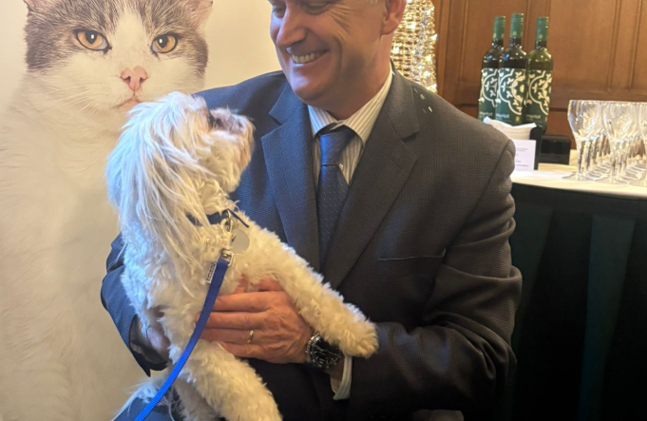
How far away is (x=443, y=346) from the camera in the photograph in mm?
1263

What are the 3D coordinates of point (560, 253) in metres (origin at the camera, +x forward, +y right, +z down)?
(1.92, 0.75, 0.14)

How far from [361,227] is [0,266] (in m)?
0.91

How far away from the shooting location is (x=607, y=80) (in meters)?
4.64

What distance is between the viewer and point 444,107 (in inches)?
57.0

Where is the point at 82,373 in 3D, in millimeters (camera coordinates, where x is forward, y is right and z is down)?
(1690, -700, 474)

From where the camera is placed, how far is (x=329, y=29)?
1.31 meters

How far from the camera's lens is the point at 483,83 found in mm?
2582

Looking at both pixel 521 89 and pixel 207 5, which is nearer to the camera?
pixel 207 5

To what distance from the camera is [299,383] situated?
4.06ft

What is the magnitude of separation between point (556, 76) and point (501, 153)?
12.4ft

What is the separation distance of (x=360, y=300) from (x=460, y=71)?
4.00 metres

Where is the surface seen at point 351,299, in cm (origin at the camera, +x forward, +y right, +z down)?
(132, 6, 20)

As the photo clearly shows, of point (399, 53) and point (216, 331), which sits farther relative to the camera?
point (399, 53)

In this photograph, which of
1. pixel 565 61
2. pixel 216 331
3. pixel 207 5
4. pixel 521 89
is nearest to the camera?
pixel 216 331

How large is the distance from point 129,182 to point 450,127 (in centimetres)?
74

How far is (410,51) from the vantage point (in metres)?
2.42

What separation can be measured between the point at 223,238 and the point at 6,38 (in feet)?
2.48

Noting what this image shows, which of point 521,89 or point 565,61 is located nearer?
point 521,89

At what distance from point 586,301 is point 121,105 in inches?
59.6

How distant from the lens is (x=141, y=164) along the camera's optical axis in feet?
3.34

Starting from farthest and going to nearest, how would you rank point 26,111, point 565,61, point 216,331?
point 565,61, point 26,111, point 216,331

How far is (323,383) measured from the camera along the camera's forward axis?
4.07 feet
